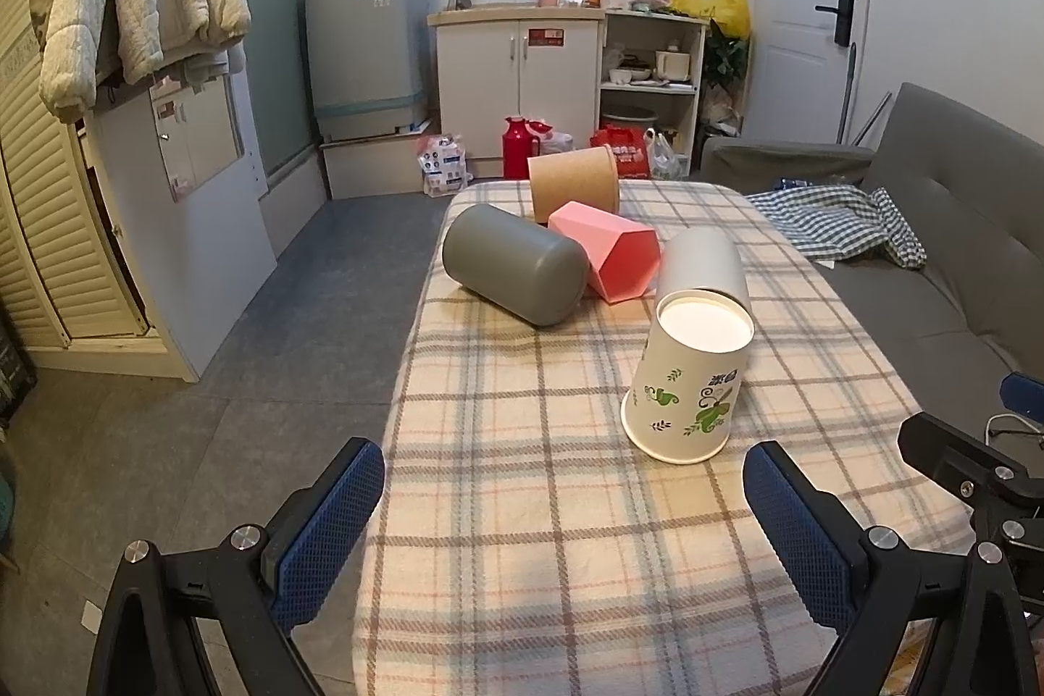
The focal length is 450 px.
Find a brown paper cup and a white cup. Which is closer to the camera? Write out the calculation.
Brown paper cup: at (585, 176), depth: about 43.2 cm
White cup: at (689, 376), depth: about 21.5 cm
Compare the depths: 21.5 < 43.2
Closer: white cup
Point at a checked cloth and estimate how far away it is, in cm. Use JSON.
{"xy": [561, 592], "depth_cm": 18.6}
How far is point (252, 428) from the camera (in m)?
0.830
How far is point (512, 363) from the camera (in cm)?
31.1
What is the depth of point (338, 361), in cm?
102.6
